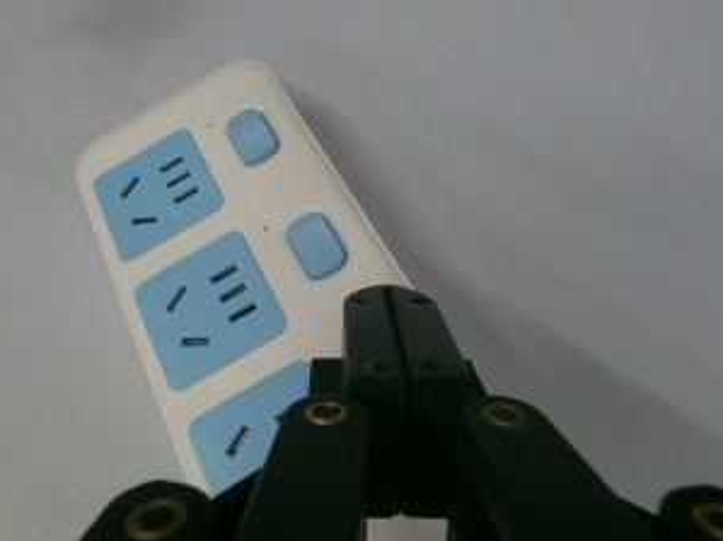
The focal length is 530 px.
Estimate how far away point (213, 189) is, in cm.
15.0
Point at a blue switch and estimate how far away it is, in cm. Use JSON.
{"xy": [250, 134], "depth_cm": 15.3}
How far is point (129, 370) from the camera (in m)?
0.168
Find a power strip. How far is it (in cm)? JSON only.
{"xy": [235, 235], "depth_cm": 14.3}
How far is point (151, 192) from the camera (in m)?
0.155
